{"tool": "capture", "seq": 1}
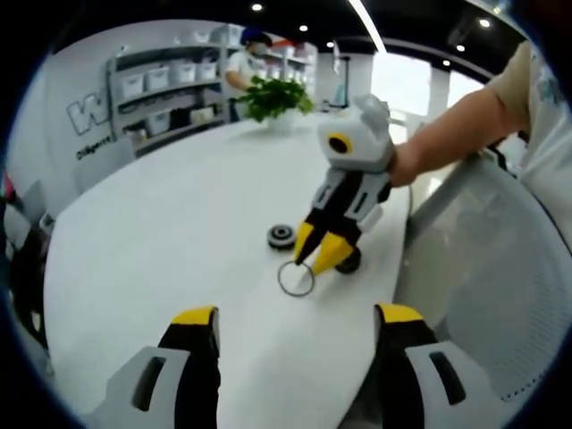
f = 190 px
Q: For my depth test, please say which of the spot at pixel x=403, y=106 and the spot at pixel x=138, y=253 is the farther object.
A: the spot at pixel x=403, y=106
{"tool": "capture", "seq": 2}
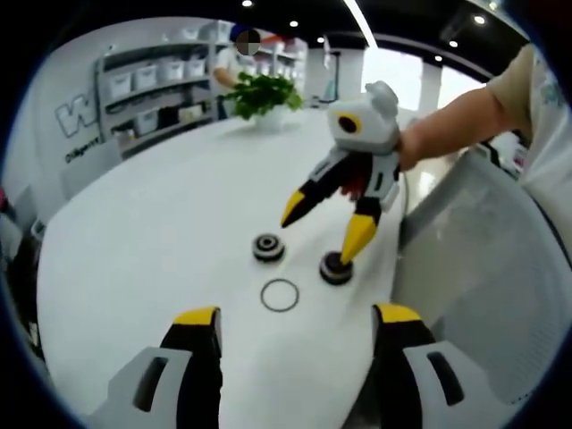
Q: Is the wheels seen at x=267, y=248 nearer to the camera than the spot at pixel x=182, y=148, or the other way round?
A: the wheels seen at x=267, y=248
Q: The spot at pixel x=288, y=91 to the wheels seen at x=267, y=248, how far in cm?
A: 76 centimetres
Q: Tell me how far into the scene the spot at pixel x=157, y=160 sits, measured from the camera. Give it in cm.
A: 60 centimetres
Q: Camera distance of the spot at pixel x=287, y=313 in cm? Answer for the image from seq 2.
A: 19 centimetres
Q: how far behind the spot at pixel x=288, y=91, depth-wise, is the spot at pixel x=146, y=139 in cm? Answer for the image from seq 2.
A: 73 centimetres
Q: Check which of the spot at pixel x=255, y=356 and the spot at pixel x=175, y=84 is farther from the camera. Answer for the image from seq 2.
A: the spot at pixel x=175, y=84
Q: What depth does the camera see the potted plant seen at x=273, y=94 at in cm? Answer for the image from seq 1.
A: 71 centimetres
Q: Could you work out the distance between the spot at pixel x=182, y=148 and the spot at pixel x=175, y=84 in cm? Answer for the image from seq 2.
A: 162 centimetres
